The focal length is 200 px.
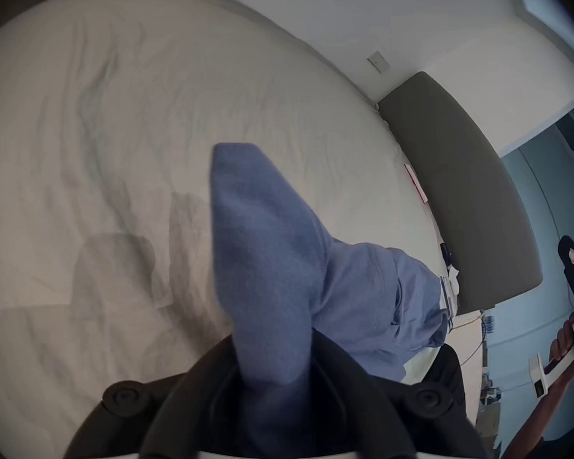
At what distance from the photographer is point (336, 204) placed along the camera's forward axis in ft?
0.870

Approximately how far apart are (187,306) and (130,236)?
0.059m

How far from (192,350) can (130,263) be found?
2.62 inches

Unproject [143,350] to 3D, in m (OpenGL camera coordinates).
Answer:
(-0.083, -0.071, -0.082)

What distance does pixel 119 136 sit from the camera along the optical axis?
0.371 feet

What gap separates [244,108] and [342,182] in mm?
181

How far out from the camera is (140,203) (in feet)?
0.370

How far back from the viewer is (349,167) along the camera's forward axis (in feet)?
1.135

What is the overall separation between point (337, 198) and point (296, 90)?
0.878 feet

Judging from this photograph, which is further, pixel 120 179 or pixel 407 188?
pixel 407 188

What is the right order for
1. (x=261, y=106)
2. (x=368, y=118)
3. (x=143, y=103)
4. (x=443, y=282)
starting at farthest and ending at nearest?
(x=368, y=118)
(x=443, y=282)
(x=261, y=106)
(x=143, y=103)

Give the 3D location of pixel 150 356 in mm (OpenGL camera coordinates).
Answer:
(-79, -74, -83)

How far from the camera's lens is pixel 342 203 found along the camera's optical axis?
27.7cm

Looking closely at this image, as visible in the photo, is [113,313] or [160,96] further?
[160,96]

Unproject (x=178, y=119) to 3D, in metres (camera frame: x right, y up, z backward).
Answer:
(-0.103, 0.107, -0.155)

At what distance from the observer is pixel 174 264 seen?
11.5 cm

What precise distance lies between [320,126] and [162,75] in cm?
27.7

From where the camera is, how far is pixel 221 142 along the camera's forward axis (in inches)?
7.05

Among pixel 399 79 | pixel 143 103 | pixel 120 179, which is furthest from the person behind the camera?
pixel 399 79

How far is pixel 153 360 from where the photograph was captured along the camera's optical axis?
3.28 inches

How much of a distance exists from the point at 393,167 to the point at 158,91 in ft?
2.270

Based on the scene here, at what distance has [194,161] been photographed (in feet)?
0.501

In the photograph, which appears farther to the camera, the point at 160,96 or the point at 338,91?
the point at 338,91
